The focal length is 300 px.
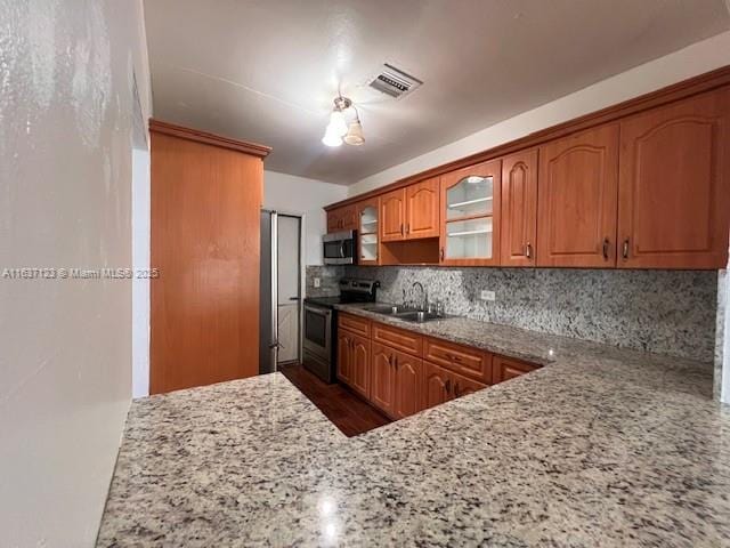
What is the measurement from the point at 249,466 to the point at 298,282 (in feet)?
10.5

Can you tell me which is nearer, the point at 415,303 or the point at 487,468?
the point at 487,468

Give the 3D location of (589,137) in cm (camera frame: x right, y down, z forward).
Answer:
(116, -71, 158)

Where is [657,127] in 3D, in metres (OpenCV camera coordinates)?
(1.30, -0.65, 1.36)

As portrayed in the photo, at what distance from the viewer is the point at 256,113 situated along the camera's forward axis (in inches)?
85.5

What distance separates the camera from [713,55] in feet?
4.60

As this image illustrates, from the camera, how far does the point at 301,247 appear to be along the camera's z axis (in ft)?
12.5

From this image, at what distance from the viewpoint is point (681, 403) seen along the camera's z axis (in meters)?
0.98

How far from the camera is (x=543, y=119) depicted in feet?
6.68

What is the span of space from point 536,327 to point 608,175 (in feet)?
3.41

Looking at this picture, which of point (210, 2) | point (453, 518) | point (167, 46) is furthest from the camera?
point (167, 46)

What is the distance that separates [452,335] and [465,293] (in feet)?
2.38

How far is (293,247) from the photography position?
3783 millimetres

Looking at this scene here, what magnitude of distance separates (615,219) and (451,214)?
1.07 metres

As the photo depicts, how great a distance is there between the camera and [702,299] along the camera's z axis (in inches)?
57.6

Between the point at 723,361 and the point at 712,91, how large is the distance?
1.07 meters

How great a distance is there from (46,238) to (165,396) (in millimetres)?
872

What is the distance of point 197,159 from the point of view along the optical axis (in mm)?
1627

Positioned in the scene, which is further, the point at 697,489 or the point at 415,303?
the point at 415,303

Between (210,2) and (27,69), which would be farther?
(210,2)

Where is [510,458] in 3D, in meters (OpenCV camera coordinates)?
(0.32, 0.40, 0.66)

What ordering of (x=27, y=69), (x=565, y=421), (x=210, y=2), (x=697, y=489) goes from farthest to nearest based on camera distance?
(x=210, y=2)
(x=565, y=421)
(x=697, y=489)
(x=27, y=69)

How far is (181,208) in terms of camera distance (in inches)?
62.2
